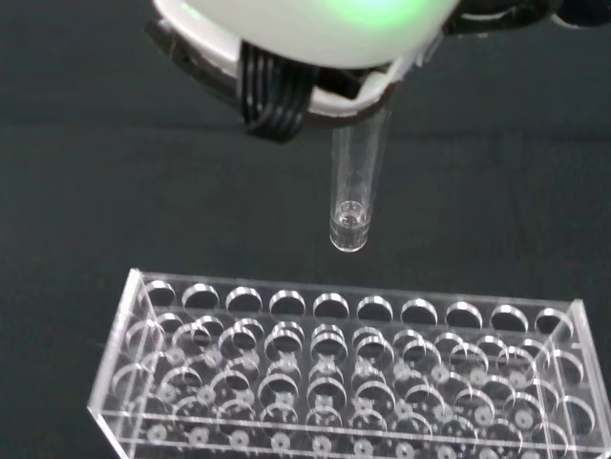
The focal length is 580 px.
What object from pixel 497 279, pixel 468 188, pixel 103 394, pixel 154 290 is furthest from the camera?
pixel 468 188

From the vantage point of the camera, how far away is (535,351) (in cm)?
36.9

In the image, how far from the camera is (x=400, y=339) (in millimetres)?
377

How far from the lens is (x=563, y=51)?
0.599 m

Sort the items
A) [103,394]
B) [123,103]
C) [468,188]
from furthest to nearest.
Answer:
[123,103]
[468,188]
[103,394]

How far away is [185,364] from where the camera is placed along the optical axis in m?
0.366

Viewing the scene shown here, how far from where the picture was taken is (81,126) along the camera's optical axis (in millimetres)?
515

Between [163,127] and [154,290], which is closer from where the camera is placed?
[154,290]

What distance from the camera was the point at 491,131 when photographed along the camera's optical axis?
0.520 meters

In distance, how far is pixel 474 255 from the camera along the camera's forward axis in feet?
1.421

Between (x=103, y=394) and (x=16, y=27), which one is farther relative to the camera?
(x=16, y=27)

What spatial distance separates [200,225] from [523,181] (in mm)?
264

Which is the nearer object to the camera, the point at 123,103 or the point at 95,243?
the point at 95,243

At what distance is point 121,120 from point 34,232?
13.4 centimetres

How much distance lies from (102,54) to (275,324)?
36.0 centimetres

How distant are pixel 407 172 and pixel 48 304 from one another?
291 mm

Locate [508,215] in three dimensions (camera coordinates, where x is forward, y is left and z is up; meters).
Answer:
(0.459, -0.156, 0.012)

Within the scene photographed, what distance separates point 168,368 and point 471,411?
0.612 ft

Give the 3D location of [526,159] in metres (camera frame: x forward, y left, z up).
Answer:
(0.499, -0.185, 0.061)

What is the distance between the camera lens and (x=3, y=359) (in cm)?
37.6

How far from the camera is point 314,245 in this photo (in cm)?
43.8

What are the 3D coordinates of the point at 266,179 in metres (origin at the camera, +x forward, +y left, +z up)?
(0.480, 0.034, 0.042)

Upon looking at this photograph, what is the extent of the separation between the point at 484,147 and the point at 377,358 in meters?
0.231
